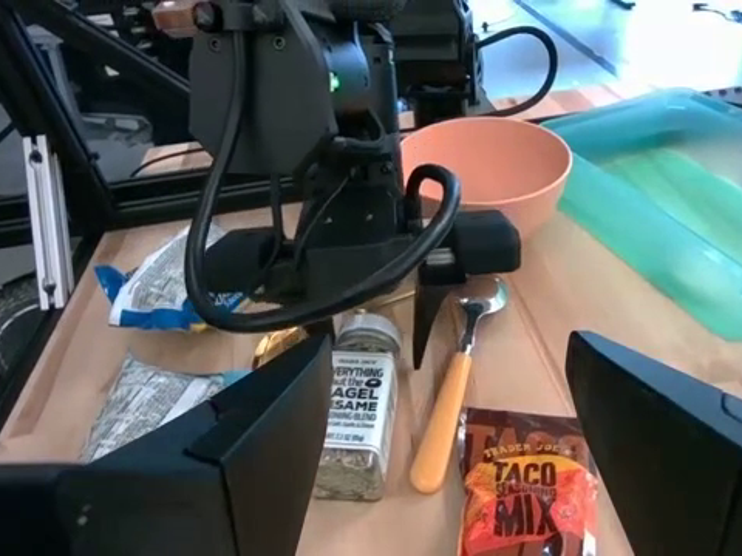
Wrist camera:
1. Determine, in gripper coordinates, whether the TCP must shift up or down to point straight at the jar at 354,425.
down
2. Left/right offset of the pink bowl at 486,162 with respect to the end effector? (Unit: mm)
57 mm to the right
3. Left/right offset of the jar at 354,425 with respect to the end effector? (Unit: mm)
43 mm to the left
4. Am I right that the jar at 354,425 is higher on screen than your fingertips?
no
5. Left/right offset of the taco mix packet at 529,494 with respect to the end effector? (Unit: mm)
48 mm to the right
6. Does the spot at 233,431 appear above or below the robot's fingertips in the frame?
below
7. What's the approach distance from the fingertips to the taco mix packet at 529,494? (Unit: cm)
10.4 cm
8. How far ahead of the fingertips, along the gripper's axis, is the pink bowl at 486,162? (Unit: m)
0.391 m
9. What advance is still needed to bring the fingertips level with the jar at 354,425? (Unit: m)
0.129 m
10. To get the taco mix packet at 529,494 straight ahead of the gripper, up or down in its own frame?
down
